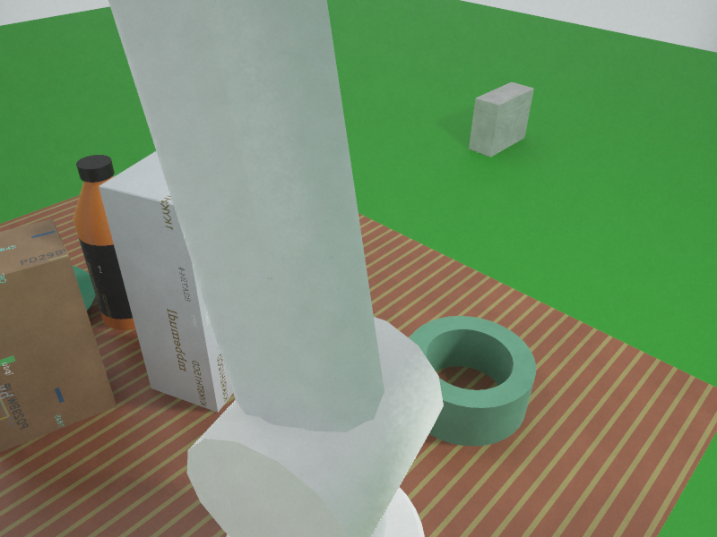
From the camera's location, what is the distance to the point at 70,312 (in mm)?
475

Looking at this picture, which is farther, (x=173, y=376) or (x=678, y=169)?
(x=678, y=169)

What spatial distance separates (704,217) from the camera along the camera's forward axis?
230.0 centimetres

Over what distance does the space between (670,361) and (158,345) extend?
1.550 metres

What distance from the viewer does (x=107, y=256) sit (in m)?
0.577

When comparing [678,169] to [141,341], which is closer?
[141,341]

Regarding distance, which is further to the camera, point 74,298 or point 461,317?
point 461,317

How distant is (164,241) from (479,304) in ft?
1.188

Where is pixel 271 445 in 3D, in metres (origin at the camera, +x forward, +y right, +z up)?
(0.285, -0.041, -0.082)

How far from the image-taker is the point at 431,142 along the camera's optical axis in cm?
281.2

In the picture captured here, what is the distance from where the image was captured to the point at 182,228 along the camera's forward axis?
0.869ft

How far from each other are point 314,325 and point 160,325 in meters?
0.281

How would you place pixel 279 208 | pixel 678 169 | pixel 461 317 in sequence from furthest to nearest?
pixel 678 169, pixel 461 317, pixel 279 208

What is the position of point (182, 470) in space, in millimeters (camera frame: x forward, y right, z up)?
(495, -143, -164)

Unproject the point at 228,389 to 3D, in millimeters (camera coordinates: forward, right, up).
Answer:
(551, -118, -110)

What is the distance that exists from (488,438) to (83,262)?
0.508m

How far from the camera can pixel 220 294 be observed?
26.2cm

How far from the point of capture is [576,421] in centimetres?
54.3

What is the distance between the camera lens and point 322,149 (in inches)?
9.29

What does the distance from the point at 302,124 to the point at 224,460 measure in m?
0.173

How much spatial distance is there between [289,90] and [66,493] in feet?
1.333

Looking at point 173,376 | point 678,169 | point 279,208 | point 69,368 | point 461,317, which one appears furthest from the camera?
point 678,169

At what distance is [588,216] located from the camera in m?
2.296
